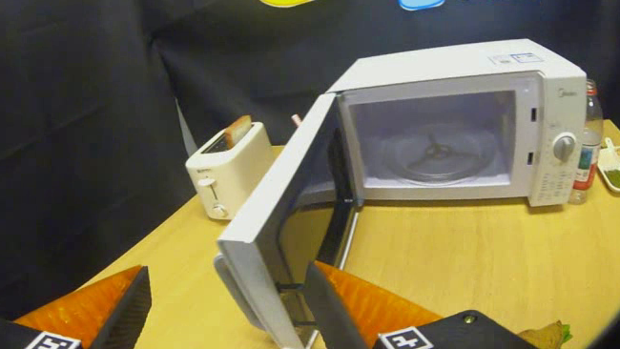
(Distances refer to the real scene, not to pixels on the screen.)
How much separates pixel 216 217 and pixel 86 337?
23.88 inches

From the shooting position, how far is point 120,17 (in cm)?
78.5

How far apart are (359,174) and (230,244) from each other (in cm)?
38.7

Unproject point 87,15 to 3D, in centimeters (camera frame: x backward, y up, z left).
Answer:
(-68.2, 58.6, 67.8)

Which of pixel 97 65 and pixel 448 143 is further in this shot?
pixel 97 65

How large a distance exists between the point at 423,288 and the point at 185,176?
95.3 cm

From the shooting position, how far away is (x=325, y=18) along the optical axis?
0.71 meters

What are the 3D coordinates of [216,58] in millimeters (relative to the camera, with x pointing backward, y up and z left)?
(-900, 425, 286)

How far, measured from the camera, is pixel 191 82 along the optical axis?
98.4cm

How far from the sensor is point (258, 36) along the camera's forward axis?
2.653ft

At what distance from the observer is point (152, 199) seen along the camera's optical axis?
0.97 m

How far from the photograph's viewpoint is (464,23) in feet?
1.88

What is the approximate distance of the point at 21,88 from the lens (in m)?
0.56

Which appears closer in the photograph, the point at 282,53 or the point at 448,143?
the point at 448,143

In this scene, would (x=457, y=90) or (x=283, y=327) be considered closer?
(x=283, y=327)

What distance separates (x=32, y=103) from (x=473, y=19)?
46.03 inches

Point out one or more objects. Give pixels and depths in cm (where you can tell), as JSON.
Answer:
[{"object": "microwave", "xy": [467, 116]}, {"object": "table", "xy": [467, 269], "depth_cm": 37.0}, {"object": "food", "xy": [548, 338]}, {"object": "toaster", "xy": [229, 169], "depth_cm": 57.2}, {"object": "door", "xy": [267, 221]}]

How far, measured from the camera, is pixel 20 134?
1.887ft
